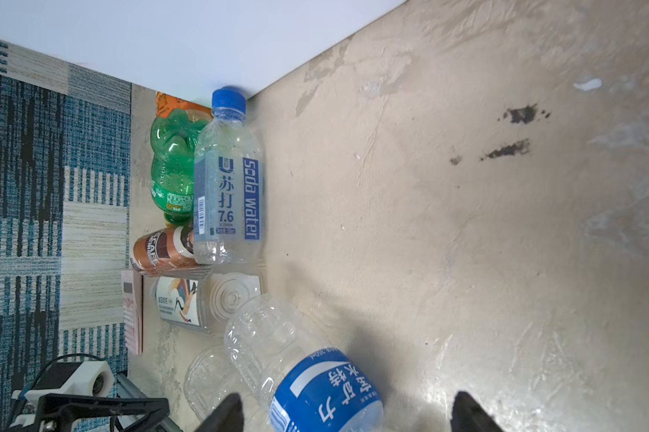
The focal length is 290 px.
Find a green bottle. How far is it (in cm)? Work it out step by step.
Position in the image: (173, 138)
Opposite edges: (163, 213), (183, 110)
Size in pixels = sqrt((183 - 163)**2 + (213 - 110)**2) = 105 px
Actual size ~ 11.6 cm
Depth = focal length * actual size / size in pixels = 290 * 11.6 / 105 = 32.0 cm
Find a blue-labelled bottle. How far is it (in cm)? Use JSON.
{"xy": [318, 396], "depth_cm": 17.4}
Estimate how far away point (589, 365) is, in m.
0.136
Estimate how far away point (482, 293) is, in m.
0.167
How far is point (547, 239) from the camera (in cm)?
14.8
